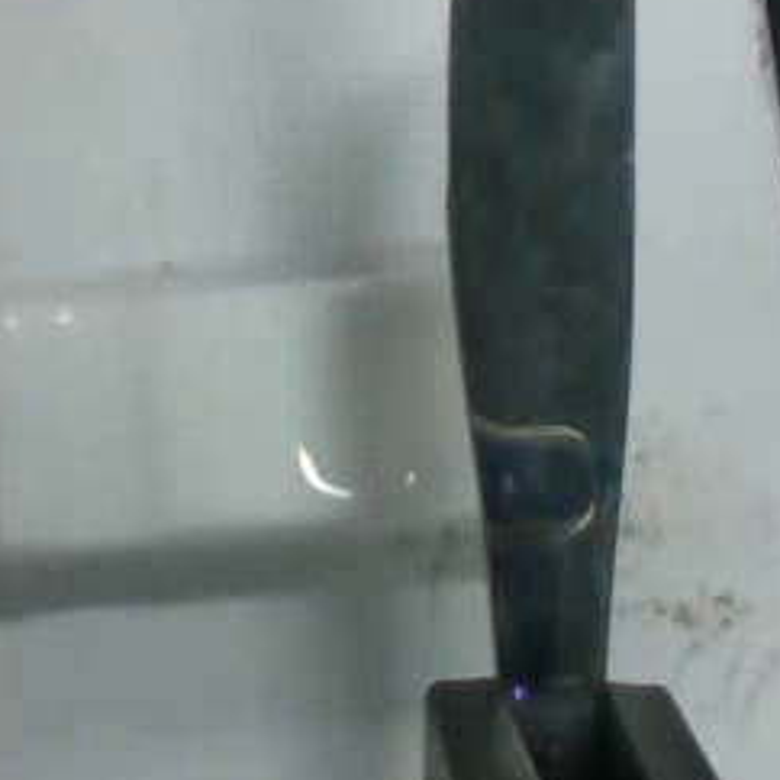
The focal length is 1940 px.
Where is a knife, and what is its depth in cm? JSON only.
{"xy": [543, 188], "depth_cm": 17.9}
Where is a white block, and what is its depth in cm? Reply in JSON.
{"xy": [198, 459], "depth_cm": 23.1}
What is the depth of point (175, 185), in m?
0.251
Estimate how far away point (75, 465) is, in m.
0.231
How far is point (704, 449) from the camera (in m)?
0.247
